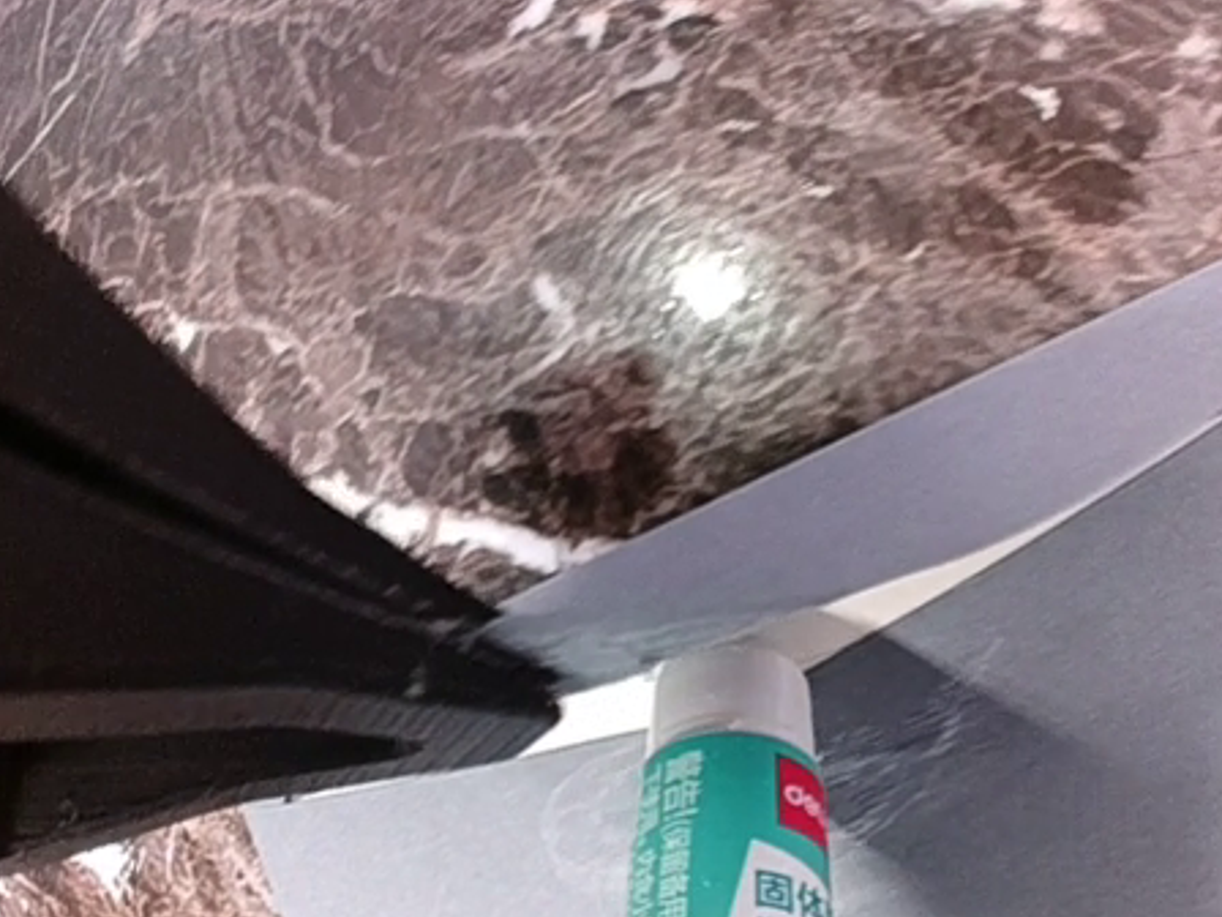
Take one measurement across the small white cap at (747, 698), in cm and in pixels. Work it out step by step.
Physical span ≈ 2.0 cm
Opposite edges: (654, 697), (809, 700)
Span in pixels = √((809 - 654)² + (700 - 697)²) = 155 px
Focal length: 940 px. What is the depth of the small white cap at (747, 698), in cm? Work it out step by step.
Depth = focal length × physical span / span in pixels = 940 × 2.0 / 155 = 12.1 cm
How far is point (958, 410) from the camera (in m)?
0.123
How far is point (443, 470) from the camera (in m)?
0.151
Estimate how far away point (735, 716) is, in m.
0.109
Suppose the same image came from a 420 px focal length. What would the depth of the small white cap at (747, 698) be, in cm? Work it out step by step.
Depth = focal length × physical span / span in pixels = 420 × 2.0 / 155 = 5.4 cm
